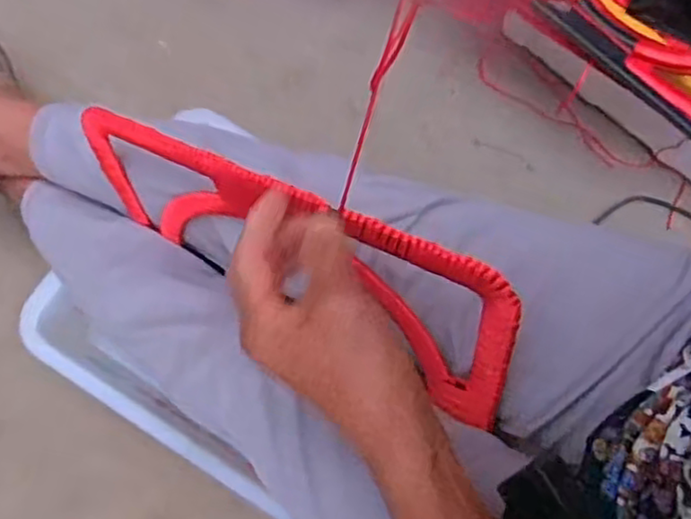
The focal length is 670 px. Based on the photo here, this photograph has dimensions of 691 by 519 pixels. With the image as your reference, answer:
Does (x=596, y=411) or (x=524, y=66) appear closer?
(x=596, y=411)

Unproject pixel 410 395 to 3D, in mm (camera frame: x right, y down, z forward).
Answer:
(30, 62, 305)

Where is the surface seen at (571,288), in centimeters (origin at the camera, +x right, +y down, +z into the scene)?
(14.2, 1.8, 42.4)

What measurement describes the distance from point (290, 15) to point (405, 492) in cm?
72.6

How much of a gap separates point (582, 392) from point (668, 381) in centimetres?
5.1

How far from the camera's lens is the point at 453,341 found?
441mm

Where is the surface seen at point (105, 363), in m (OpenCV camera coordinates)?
(-0.230, 0.099, 0.644)

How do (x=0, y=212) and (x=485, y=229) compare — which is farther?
(x=0, y=212)

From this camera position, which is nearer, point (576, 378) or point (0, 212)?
point (576, 378)

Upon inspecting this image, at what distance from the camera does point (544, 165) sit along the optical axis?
2.719 ft

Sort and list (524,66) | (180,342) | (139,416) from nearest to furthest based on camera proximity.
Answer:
1. (180,342)
2. (139,416)
3. (524,66)

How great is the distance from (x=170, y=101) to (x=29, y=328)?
0.333 metres

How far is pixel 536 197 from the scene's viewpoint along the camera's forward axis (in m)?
0.818

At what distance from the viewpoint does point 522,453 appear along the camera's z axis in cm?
45.9

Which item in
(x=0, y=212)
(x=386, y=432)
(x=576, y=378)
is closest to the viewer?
(x=386, y=432)

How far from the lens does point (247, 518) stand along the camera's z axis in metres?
0.622

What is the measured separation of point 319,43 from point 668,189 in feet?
1.534

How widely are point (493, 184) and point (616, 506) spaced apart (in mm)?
518

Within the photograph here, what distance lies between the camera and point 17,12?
83.0 centimetres

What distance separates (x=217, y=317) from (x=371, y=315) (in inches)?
7.72

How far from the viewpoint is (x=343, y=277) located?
1.015 ft

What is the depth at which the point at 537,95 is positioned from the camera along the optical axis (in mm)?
848

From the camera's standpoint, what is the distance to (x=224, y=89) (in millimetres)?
826
